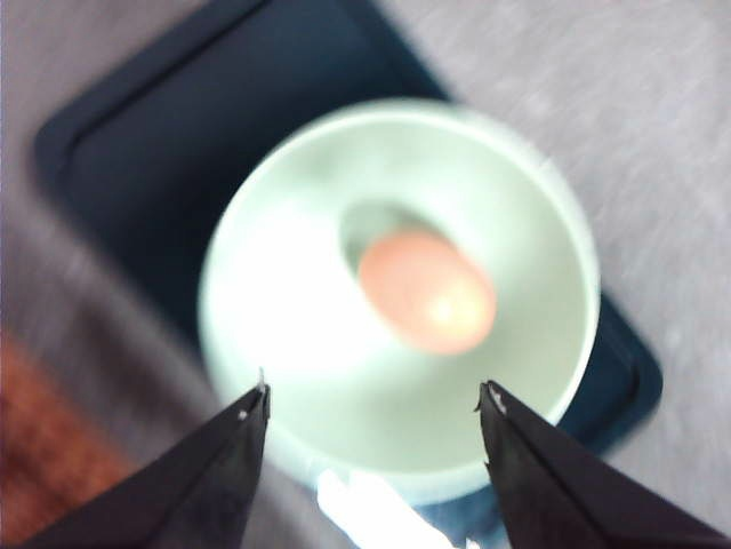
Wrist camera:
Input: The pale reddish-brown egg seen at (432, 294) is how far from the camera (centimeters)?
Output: Approximately 20.8 cm.
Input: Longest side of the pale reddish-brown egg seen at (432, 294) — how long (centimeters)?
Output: around 6.0 cm
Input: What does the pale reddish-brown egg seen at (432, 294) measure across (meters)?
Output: Roughly 0.042 m.
